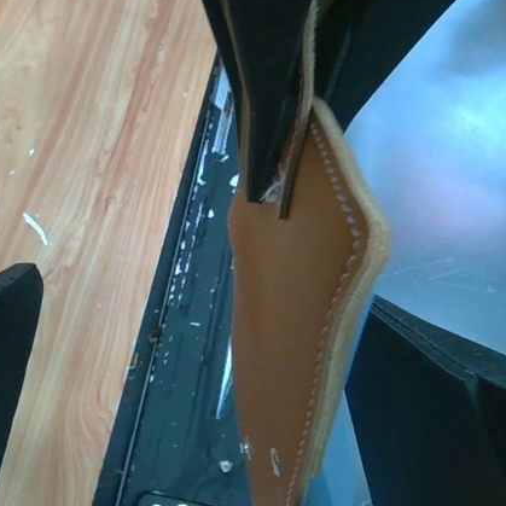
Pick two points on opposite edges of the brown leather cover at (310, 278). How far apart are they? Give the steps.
True span ≈ 6.1 cm
Opposite edges: (307, 142), (316, 472)
Apparent span = √((316 - 307)² + (472 - 142)²) = 330 px
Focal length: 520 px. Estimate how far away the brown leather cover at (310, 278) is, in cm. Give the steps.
Depth = focal length · true span / apparent span = 520 · 6.1 / 330 = 9.6 cm
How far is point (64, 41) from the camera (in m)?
0.51
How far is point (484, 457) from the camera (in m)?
0.07
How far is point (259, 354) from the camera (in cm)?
13.8
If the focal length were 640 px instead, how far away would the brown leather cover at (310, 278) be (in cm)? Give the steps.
Depth = focal length · true span / apparent span = 640 · 6.1 / 330 = 11.8 cm
